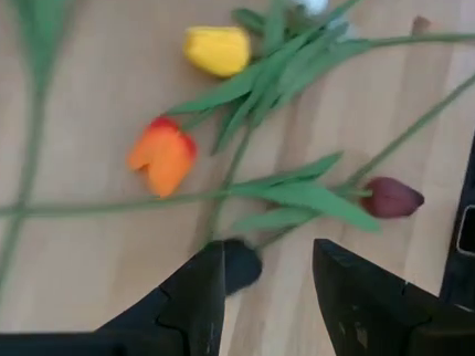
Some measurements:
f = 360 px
Split the photo with one vertical cut so the yellow tulip at pixel <217, 48> and the dark flower at pixel <393, 201> land in different parts: is the dark flower at pixel <393, 201> in the left or right part?
right

In OpenGL-style texture coordinates with v = 0 at the bottom of the image, which has the smaller v, the yellow tulip at pixel <217, 48> or the dark flower at pixel <393, 201>?
the dark flower

If you cut the picture in two and binned the half with the dark flower at pixel <393, 201>, which half, right or left, did you bin?
right

